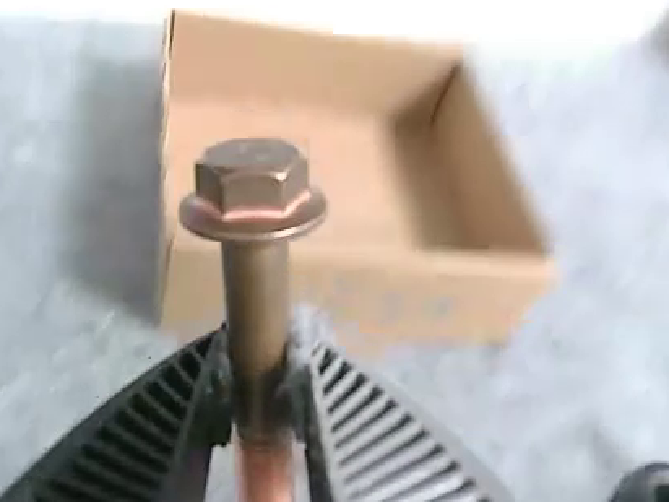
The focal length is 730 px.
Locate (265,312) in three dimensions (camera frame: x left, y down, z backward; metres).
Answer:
(0.010, 0.009, -0.109)

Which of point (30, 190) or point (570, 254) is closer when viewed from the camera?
point (30, 190)

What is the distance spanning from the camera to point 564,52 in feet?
1.777

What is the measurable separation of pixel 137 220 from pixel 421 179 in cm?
15.4

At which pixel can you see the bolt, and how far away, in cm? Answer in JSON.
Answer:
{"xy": [254, 278], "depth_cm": 10.5}

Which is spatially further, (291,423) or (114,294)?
(114,294)

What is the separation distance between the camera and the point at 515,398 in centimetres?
31.4

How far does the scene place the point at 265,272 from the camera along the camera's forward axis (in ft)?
0.344

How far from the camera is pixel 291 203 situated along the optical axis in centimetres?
10.0

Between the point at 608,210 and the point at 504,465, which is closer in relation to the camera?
the point at 504,465

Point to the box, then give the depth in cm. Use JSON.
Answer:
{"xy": [367, 294], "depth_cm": 28.5}

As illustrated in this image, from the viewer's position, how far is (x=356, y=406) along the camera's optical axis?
0.338 feet

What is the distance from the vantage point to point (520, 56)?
20.57 inches

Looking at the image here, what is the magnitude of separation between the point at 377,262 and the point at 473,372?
0.254ft

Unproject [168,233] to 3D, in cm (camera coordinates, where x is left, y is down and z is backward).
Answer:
(5.9, -0.6, -25.6)

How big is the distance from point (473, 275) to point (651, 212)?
0.198 meters

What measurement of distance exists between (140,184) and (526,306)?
18.1 cm

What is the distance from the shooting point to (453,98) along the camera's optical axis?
0.402 meters

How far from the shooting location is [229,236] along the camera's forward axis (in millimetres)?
98
